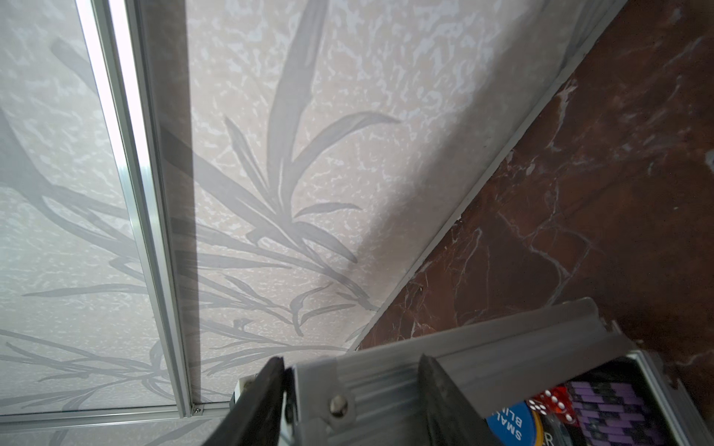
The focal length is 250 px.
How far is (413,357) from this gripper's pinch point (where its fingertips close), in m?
0.025

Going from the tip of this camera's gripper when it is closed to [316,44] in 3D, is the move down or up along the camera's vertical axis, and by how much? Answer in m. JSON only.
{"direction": "up", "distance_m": 0.206}

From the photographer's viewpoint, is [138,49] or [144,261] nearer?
[138,49]

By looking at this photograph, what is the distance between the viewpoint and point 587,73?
22.8cm

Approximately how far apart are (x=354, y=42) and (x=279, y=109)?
95 mm

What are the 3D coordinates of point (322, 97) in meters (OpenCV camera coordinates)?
(-0.027, -0.124, 0.263)

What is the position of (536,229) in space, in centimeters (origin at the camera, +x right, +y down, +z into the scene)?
(18.8, 0.5, 25.0)

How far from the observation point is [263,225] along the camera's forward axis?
0.368m

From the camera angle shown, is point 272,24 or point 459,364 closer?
point 459,364

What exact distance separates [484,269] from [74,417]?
1110mm

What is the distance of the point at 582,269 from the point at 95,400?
1095mm

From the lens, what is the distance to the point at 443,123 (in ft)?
0.977

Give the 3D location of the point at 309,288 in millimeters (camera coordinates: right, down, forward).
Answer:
(-75, 116, 485)

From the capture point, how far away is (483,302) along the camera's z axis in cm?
29.5

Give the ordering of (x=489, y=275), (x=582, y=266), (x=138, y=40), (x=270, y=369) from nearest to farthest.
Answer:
(x=270, y=369) < (x=138, y=40) < (x=582, y=266) < (x=489, y=275)

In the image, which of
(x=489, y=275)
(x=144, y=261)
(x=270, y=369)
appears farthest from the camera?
(x=144, y=261)

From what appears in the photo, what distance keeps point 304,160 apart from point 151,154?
15.0 centimetres

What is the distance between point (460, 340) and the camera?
11.1cm

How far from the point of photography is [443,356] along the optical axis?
105 mm

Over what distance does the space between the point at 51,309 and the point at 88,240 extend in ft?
0.674

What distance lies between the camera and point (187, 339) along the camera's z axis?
0.548m

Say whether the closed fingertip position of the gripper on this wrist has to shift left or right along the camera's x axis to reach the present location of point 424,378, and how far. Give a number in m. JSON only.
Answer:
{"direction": "right", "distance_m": 0.026}

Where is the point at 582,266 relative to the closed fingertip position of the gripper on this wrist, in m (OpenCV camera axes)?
(0.197, -0.018, 0.116)

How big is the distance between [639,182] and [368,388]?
24.7cm

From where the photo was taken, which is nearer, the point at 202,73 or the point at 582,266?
the point at 582,266

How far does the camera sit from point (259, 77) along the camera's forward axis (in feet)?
0.797

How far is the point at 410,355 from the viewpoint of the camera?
9.8 centimetres
